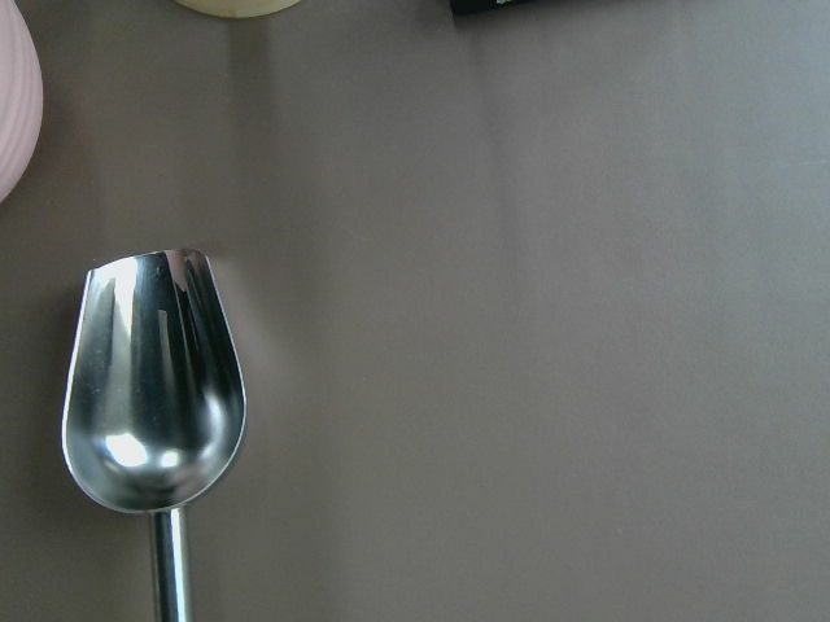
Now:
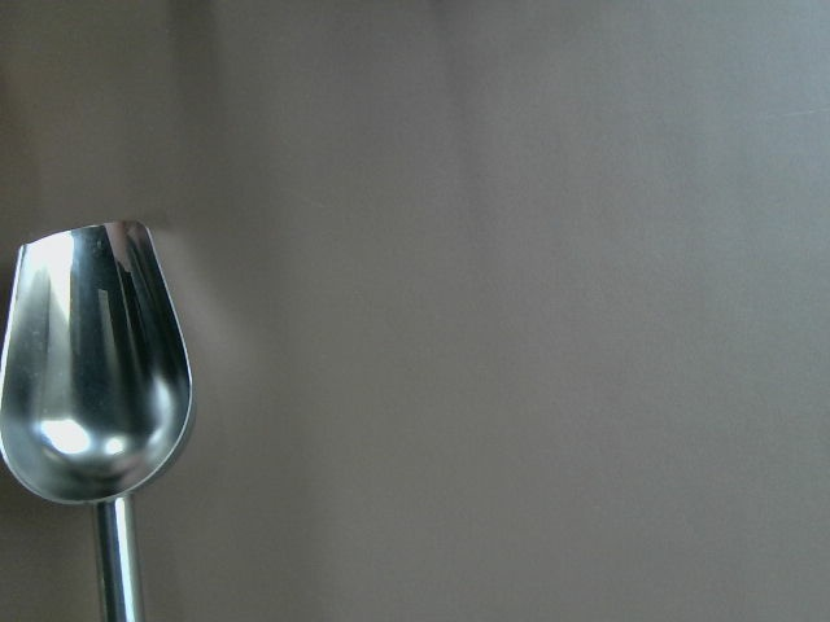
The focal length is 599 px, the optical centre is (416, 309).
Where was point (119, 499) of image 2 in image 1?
[175, 510]
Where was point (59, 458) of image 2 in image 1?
[118, 469]
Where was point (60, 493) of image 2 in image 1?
[120, 502]
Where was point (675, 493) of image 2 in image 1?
[694, 517]
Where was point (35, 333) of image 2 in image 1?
[98, 352]
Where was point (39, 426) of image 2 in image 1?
[100, 439]
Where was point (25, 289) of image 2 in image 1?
[91, 311]
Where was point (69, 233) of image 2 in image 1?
[133, 259]
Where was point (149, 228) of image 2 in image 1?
[207, 255]
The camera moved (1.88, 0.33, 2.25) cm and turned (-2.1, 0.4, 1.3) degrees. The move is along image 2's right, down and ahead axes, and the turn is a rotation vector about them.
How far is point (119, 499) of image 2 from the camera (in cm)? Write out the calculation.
Match in image 1: (175, 510)
Lens distortion: small
Corrected for the turn = (175, 510) rotated by (2.1, -0.4, -1.3) degrees = (177, 492)
Parallax in x = 177 - 119 = 58 px
Pixels from centre = 177 - 416 = -239 px
Depth = (focal length × move right - pixels from centre × move ahead) / parallax = (599 × 1.88 - (-239) × 2.25) / 58 = (1126.12 - (-537.75)) / 58 = 1663.87 / 58 = 28.7 cm
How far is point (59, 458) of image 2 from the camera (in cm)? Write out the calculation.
Match in image 1: (118, 469)
Lens distortion: small
Corrected for the turn = (118, 469) rotated by (2.1, -0.4, -1.3) degrees = (119, 453)
Parallax in x = 119 - 59 = 60 px
Pixels from centre = 119 - 416 = -297 px
Depth = (focal length × move right - pixels from centre × move ahead) / parallax = (599 × 1.88 - (-297) × 2.25) / 60 = (1126.12 - (-668.25)) / 60 = 1794.37 / 60 = 29.9 cm
